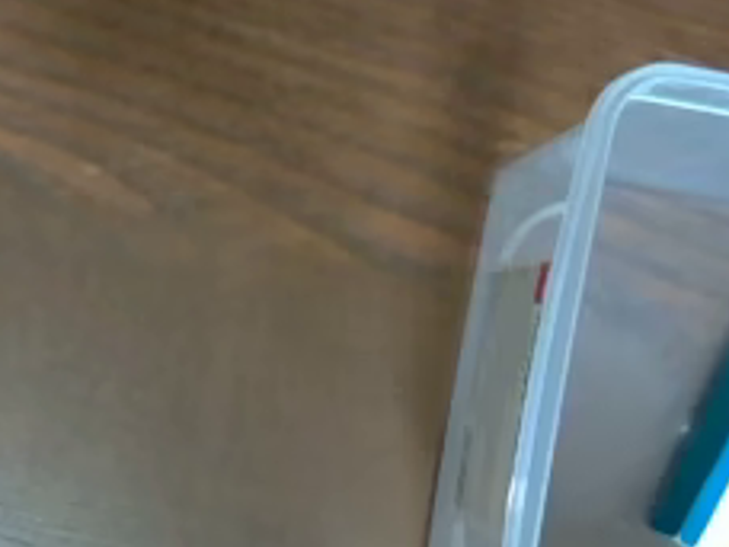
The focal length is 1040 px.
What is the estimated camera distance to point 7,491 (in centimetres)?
33.2

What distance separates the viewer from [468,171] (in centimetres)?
38.4

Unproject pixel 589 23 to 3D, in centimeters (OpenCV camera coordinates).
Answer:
(7.6, -8.7, 39.9)

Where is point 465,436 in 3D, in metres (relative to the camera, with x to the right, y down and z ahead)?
(0.033, 0.056, 0.364)

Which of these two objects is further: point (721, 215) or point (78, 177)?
point (721, 215)

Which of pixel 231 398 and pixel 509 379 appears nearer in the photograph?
pixel 509 379

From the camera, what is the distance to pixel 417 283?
37.6cm

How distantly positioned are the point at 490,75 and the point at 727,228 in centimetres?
10.3

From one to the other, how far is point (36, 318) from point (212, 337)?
0.06 m

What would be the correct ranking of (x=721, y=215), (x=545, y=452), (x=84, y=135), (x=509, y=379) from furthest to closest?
(x=721, y=215), (x=84, y=135), (x=509, y=379), (x=545, y=452)

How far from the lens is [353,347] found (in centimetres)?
36.9

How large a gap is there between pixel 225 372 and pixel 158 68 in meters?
0.11

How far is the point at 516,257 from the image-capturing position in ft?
1.13

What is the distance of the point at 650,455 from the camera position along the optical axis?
39.6cm

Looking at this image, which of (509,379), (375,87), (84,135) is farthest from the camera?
(375,87)

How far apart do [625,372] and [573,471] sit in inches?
1.57

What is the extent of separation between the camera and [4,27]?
34.2 centimetres

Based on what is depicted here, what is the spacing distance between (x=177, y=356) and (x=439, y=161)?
0.376 ft

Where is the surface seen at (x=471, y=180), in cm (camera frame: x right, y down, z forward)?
(3.5, -3.2, 38.4)

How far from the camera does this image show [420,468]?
0.37 metres

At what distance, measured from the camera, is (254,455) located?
1.170 ft

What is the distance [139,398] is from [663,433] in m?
0.19

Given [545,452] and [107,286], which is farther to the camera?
[107,286]
